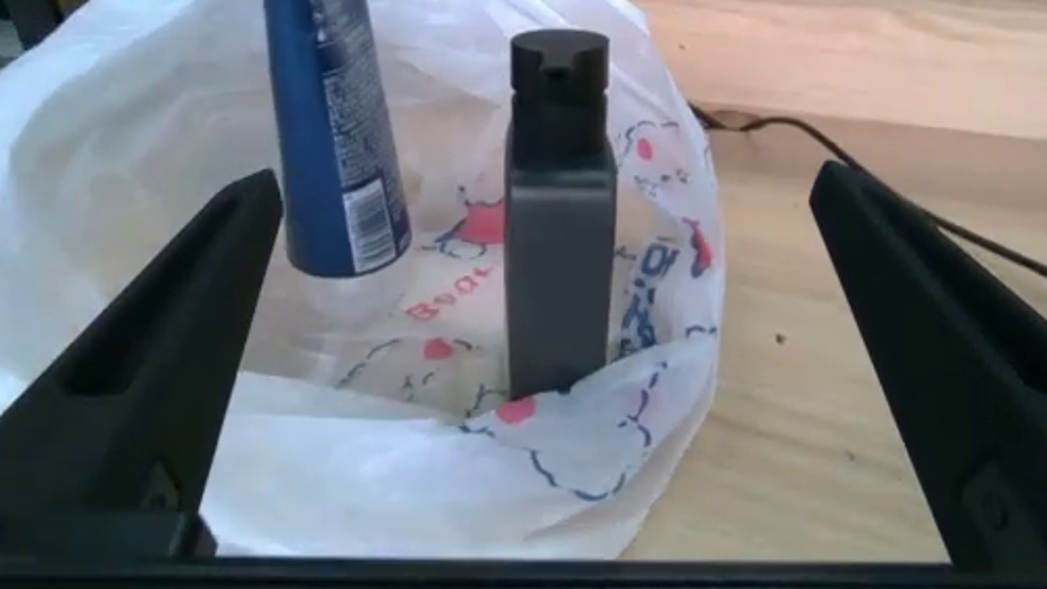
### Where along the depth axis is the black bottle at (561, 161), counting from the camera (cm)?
21.5 cm

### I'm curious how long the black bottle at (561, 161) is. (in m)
0.122 m

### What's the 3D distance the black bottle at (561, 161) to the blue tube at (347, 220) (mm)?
106 mm

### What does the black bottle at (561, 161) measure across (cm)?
3.3 cm

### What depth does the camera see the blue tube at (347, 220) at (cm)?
28.1 cm

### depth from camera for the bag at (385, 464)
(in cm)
21.1 cm

